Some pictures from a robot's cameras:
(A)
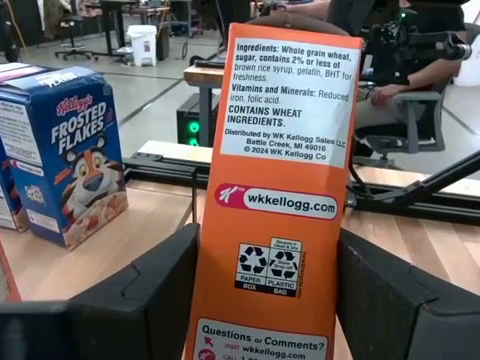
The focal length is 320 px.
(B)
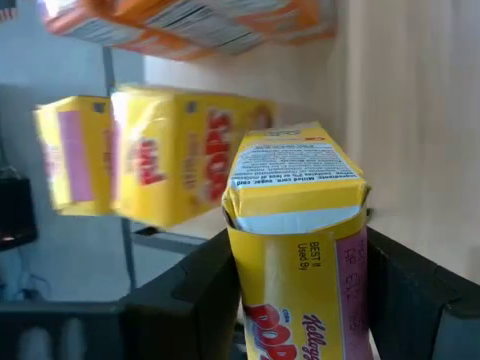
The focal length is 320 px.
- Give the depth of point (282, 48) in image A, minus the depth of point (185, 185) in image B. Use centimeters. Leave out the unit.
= -8.8
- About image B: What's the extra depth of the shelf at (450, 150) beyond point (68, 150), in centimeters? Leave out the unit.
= 11.5
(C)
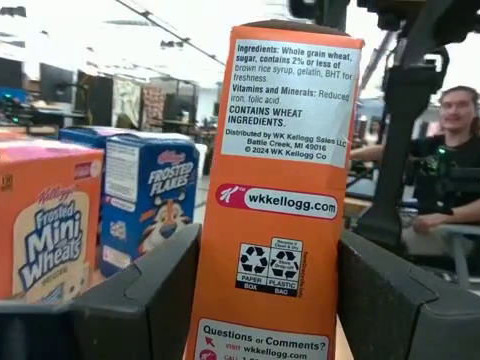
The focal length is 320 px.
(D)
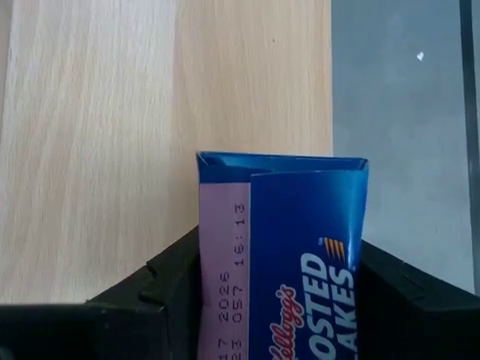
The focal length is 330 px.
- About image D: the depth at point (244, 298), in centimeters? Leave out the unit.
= 7.3
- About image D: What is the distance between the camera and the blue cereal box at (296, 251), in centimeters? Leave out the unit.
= 7.1
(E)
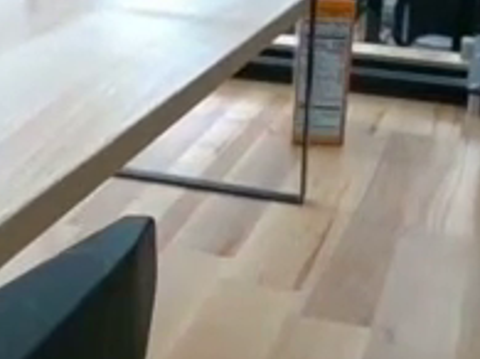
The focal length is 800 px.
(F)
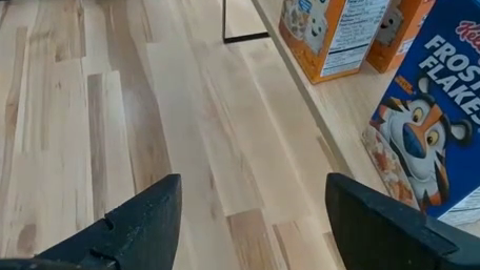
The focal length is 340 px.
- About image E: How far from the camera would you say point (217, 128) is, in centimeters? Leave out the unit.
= 68.2
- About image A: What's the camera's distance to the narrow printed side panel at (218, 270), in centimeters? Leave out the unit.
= 9.0
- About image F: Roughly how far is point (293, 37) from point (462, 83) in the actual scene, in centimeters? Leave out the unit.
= 15.2
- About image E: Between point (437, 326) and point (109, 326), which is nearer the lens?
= point (109, 326)
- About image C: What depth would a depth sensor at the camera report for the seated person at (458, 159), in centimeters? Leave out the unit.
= 148.8
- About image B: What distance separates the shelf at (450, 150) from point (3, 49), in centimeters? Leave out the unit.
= 272.3
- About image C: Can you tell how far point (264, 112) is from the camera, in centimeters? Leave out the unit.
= 9.2
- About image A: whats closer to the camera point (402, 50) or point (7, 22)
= point (402, 50)
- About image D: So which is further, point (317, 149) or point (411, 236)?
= point (411, 236)
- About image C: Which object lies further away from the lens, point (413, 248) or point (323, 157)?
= point (413, 248)
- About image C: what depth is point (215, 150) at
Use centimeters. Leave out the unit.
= 9.3
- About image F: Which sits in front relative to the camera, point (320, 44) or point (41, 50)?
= point (320, 44)
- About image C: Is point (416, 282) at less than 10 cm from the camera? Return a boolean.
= True
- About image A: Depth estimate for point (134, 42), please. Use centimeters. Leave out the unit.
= 540.3
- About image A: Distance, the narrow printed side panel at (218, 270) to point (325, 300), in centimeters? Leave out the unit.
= 3.0
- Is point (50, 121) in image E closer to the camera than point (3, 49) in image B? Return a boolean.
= True
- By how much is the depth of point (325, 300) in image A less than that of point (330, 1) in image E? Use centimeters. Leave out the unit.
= 50.8
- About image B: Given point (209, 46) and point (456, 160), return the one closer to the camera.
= point (209, 46)
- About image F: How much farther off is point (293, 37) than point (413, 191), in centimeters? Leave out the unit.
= 8.7
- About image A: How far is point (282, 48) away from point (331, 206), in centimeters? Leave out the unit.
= 4.7
